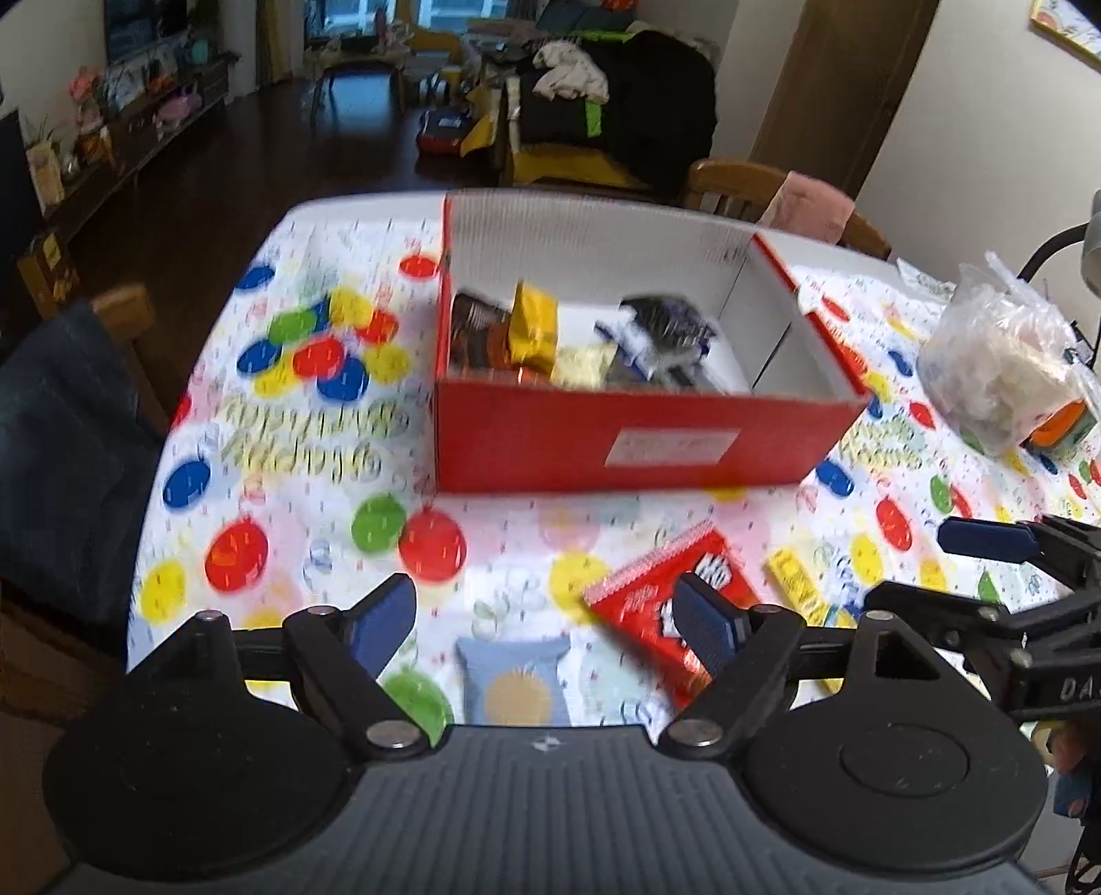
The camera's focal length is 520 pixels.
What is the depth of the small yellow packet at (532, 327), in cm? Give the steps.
Actual size ≈ 3.1 cm
Edges: (509, 325), (557, 330)
Size in pixels = sqrt((557 - 509)^2 + (330 - 325)^2) = 48 px
Depth = focal length * actual size / size in pixels = 520 * 3.1 / 48 = 33.6 cm
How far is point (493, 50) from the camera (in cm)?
197.0
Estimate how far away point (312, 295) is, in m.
0.430
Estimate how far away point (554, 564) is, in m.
0.315
